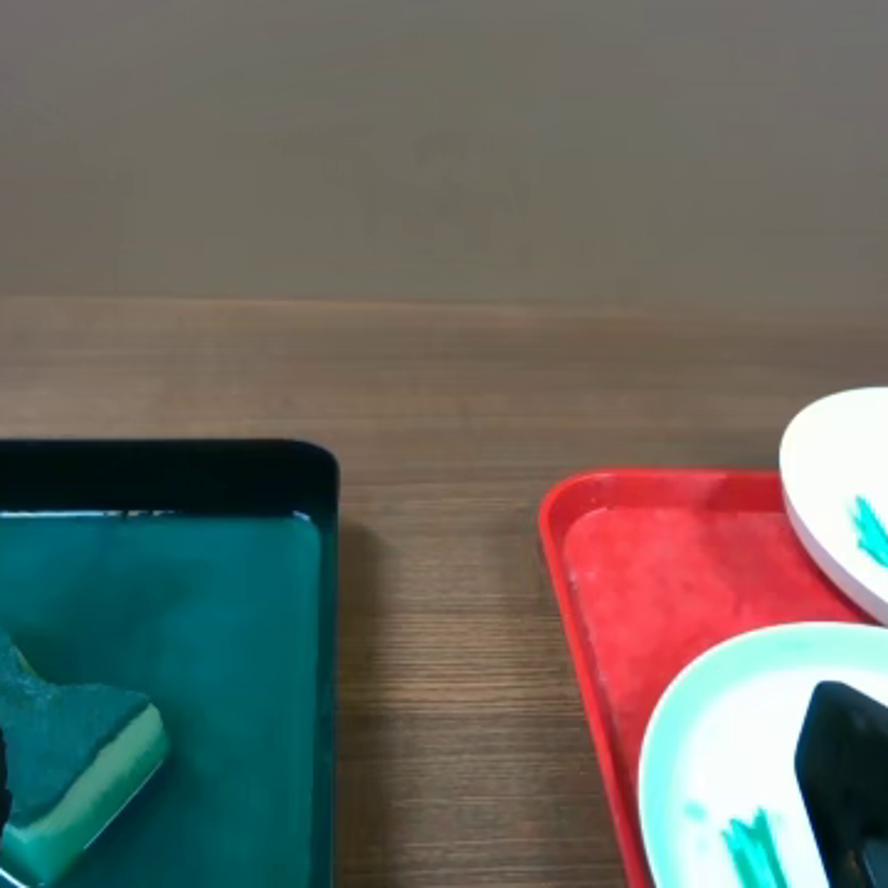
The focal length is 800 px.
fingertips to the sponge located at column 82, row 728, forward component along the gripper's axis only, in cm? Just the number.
10.6
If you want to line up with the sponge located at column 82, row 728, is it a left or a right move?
left
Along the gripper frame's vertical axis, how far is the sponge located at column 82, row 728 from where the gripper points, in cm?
down 10.9
